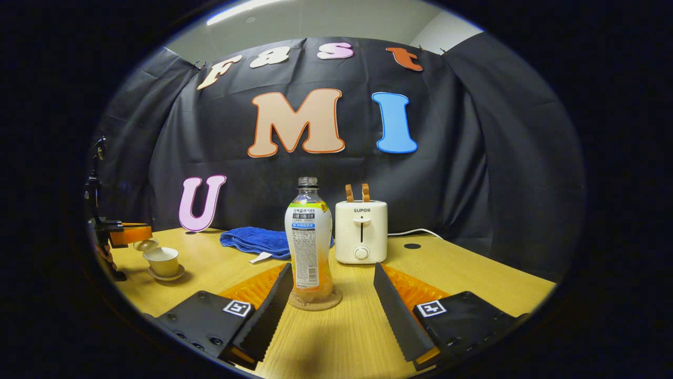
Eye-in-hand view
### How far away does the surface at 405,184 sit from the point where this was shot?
Approx. 59.0 cm

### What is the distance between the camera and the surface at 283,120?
Approx. 58.6 cm

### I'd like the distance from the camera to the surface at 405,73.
Approx. 55.6 cm

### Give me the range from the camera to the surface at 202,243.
Approx. 43.1 cm

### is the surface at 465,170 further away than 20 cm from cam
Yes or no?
Yes

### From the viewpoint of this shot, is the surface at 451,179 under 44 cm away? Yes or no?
No

